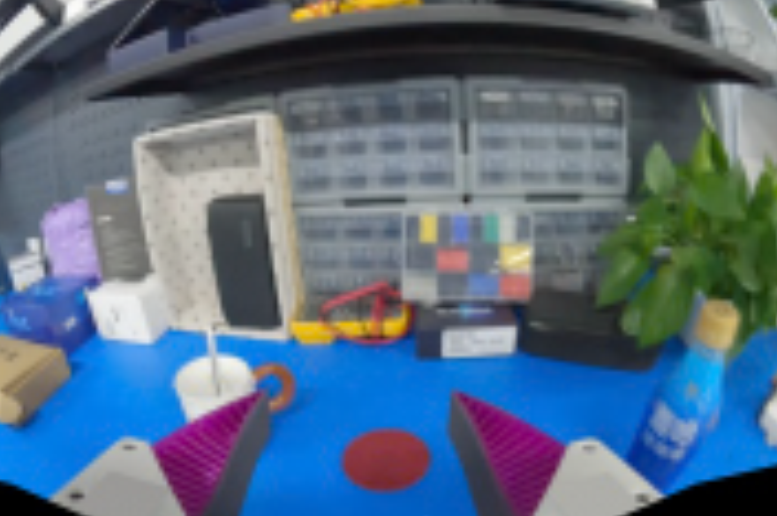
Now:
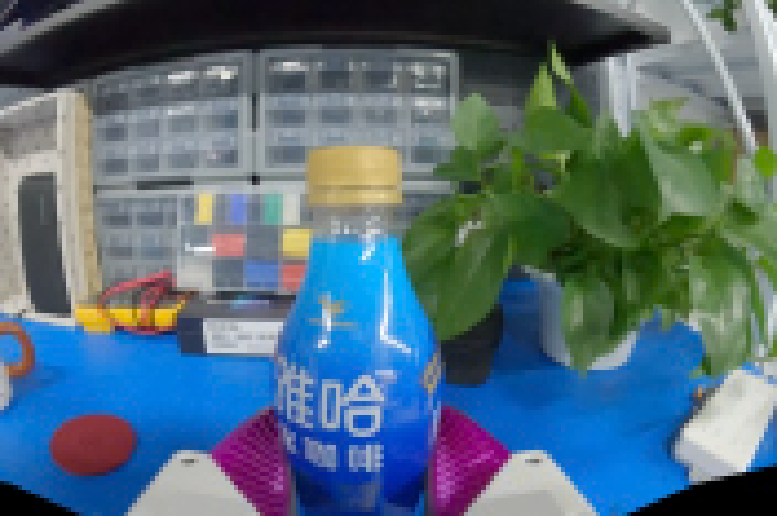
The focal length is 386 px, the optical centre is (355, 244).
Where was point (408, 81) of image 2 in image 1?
[590, 113]
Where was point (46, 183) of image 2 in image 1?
[248, 206]
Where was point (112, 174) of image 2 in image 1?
[313, 191]
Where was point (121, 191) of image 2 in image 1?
[326, 208]
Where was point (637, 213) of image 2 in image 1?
[763, 267]
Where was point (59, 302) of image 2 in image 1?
[268, 317]
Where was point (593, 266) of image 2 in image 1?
[733, 294]
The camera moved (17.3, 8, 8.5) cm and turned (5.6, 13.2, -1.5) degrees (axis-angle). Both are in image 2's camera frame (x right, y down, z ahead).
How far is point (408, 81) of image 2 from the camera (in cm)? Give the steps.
Match in image 1: (590, 113)
Lens distortion: too large to triangulate
Estimated depth ≈ 49.1 cm
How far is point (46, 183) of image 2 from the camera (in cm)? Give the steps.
Match in image 1: (248, 206)
Lens distortion: too large to triangulate
Estimated depth ≈ 41.0 cm
